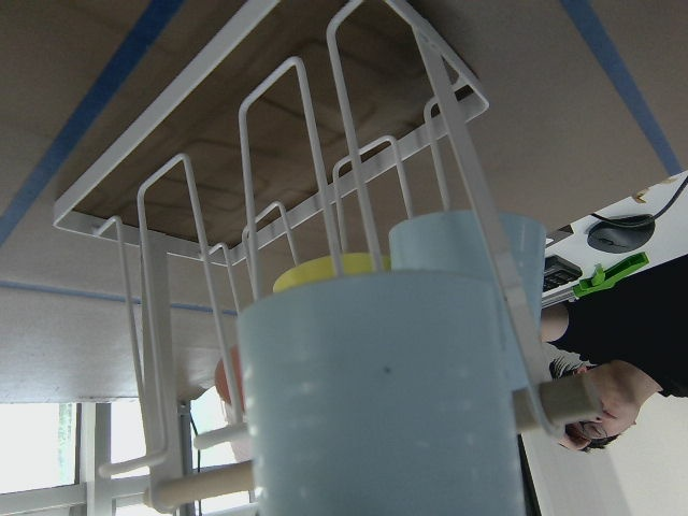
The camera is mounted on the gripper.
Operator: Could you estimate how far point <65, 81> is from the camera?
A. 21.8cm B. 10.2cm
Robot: A
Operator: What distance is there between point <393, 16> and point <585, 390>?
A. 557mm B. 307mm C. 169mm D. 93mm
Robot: C
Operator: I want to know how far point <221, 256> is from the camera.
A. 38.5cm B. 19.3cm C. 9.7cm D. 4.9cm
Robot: A
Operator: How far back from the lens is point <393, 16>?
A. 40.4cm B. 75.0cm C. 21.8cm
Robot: C
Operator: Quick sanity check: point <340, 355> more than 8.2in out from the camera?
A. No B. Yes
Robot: A
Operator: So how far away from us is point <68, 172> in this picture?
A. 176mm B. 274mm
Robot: B
